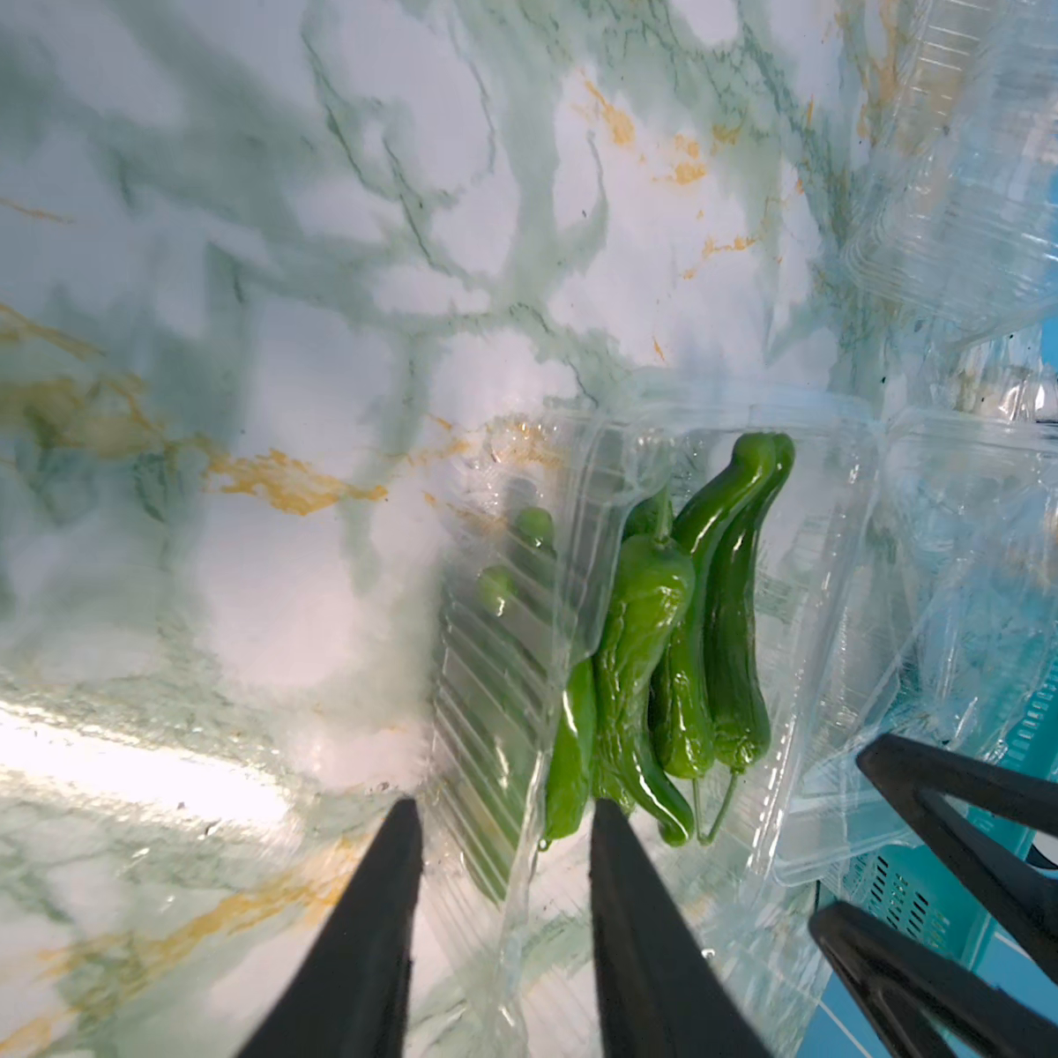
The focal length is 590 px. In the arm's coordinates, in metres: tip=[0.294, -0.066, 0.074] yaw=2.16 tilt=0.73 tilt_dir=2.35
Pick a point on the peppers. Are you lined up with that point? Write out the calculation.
Peppers: at (659, 627)
Spot straight below the gripper: (318, 656)
Error right in the image ≈ 0.078 m
Error up in the image ≈ -0.005 m, after correcting for the viewing angle (in raw pixels, the point is above the landing spot)
Image right, in the arm's axes = (cos(yaw), sin(yaw)) = (cos(2.16), sin(2.16)) = (-0.556, 0.831)
Image up, in the arm's axes = (-sin(yaw), cos(yaw)) = (-0.831, -0.556)
Move = error right · image right + error up · image up = 0.078 · (-0.556, 0.831) + (-0.005) · (-0.831, -0.556) = (-0.039, 0.068) m
Goal = tip + move = (0.294, -0.066) + (-0.039, 0.068) = (0.255, 0.002) m
Length of the move = √((-0.039)² + 0.068²) = 0.078 m
Lined up (within 0.02 m)? 0.078 ≥ 0.02, so no
